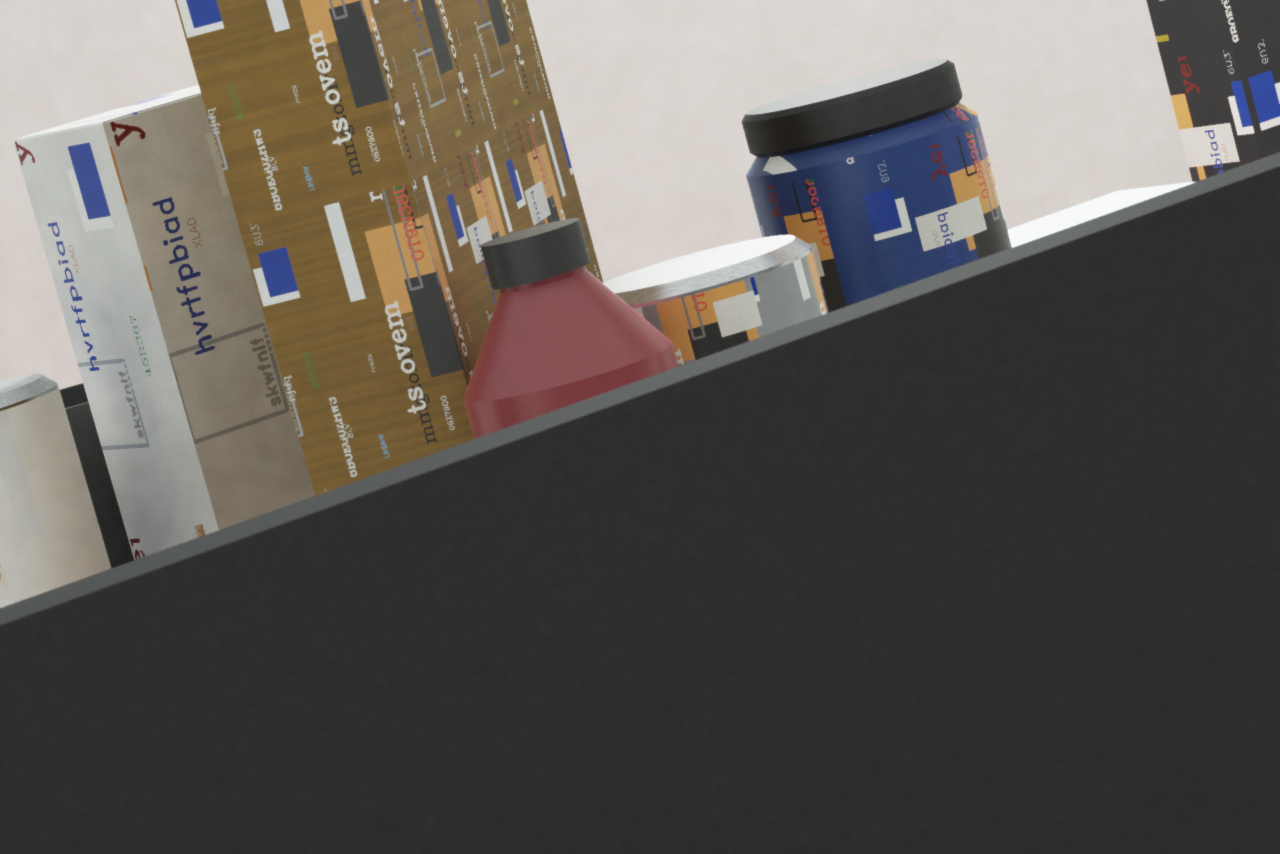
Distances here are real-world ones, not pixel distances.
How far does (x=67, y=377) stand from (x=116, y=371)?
12.588 ft

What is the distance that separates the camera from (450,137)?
54.96 inches

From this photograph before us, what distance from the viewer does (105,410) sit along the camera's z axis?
1519 millimetres

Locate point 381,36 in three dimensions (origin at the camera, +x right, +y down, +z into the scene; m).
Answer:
(-0.076, -0.116, 1.347)

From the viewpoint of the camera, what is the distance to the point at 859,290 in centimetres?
150.0

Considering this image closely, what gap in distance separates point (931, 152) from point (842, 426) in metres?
0.600

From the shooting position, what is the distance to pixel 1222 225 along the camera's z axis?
96.1 centimetres

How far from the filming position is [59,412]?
4.844ft

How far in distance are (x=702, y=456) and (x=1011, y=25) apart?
385.1 centimetres

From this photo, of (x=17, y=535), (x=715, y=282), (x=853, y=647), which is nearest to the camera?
(x=853, y=647)

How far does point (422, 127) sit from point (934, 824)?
49.9cm

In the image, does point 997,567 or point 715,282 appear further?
point 715,282

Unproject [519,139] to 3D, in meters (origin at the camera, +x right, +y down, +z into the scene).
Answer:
(-0.039, -0.093, 1.479)

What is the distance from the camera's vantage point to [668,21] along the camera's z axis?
4.865m

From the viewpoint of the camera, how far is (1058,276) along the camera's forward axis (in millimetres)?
937

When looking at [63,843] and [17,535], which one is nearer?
[63,843]

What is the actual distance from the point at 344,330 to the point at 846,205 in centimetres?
21.6

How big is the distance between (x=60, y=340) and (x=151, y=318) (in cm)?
386.4

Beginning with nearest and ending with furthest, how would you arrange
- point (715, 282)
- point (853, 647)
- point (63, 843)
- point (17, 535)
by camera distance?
point (63, 843) < point (853, 647) < point (715, 282) < point (17, 535)

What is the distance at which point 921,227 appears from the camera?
149.7 cm

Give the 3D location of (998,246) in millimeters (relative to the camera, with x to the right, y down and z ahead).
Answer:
(119, -60, 1516)

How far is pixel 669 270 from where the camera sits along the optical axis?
139.7cm

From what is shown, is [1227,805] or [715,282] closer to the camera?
[1227,805]
